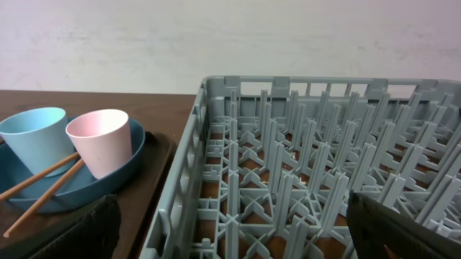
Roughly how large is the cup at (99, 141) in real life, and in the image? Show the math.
Physical size ~ 7.0 cm
Edge pixels: (80, 153), (129, 124)
Apparent size = sqrt((129 - 80)**2 + (153 - 124)**2) = 57 px
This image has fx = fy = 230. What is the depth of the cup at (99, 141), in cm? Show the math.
Depth = focal length * physical size / apparent size = 230 * 7.0 / 57 = 28.2 cm
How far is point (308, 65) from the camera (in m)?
0.566
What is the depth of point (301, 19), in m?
0.517
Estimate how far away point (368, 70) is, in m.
0.562
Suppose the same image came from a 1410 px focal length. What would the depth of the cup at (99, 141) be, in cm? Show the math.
Depth = focal length * physical size / apparent size = 1410 * 7.0 / 57 = 173.2 cm
